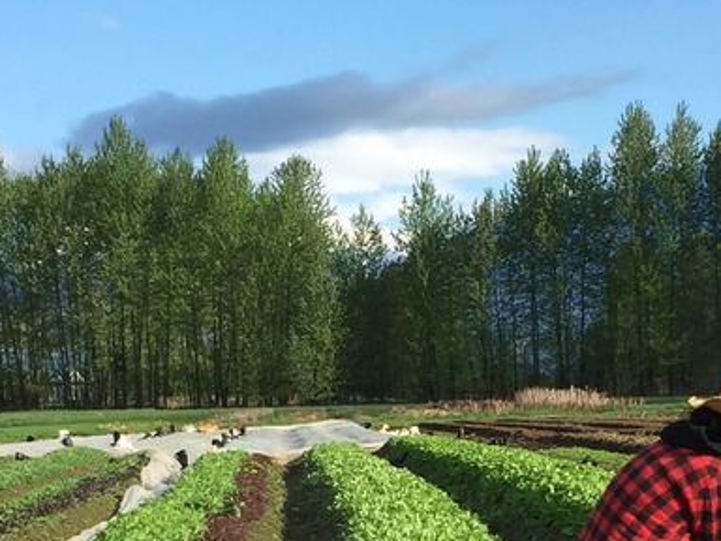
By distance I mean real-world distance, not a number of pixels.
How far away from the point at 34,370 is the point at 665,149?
41024 millimetres

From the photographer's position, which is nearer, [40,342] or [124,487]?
[124,487]

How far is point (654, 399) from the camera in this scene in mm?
56503

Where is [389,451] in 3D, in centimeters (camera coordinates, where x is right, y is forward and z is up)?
(78, 2972, -478)

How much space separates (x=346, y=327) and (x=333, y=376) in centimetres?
393

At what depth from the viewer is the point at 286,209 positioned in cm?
7023

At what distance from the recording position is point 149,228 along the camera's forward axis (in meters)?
70.0

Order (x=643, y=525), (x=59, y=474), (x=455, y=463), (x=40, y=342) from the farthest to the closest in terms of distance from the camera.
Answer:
(x=40, y=342)
(x=59, y=474)
(x=455, y=463)
(x=643, y=525)

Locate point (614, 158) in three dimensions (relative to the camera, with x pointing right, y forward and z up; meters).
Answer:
(14.25, 63.80, 6.17)

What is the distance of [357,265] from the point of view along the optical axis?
250 feet

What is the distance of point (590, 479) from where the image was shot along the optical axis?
44.6 feet

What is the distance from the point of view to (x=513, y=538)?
13.8 m

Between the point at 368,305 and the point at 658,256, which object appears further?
the point at 368,305

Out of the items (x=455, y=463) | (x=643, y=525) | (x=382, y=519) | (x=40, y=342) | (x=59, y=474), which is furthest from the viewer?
(x=40, y=342)

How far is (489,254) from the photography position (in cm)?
6919

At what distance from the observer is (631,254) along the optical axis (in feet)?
204

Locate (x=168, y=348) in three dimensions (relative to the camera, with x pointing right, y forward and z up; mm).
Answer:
(-11568, 69944, -4821)

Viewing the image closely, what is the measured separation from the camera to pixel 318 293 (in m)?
69.2

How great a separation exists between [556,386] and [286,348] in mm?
16398

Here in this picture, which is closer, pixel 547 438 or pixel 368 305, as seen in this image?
pixel 547 438

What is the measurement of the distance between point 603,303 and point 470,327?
313 inches

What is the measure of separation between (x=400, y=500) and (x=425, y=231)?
185 ft

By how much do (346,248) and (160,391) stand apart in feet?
50.7
